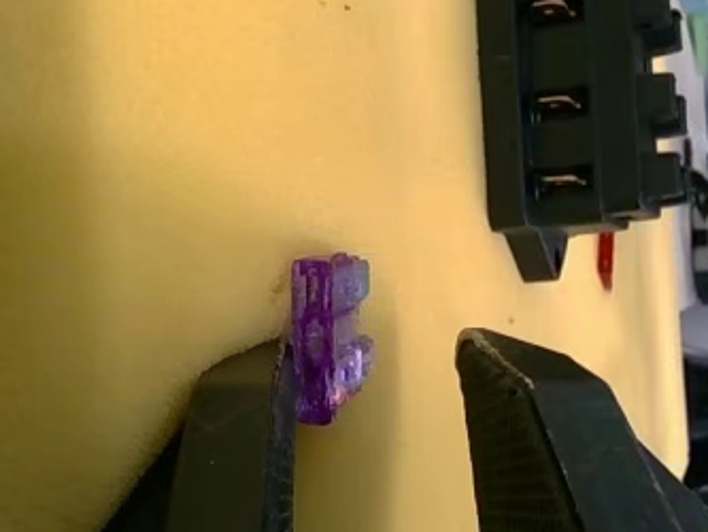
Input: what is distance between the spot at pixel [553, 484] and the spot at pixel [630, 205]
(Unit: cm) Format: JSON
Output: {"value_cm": 10.9}
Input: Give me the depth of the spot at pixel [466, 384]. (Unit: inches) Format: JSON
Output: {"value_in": 3.9}
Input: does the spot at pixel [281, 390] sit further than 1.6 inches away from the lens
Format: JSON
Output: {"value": true}
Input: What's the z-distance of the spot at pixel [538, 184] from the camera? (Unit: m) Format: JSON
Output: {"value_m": 0.173}
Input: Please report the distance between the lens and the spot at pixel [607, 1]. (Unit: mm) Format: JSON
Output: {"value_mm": 167}
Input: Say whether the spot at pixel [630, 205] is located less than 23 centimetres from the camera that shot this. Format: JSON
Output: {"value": true}
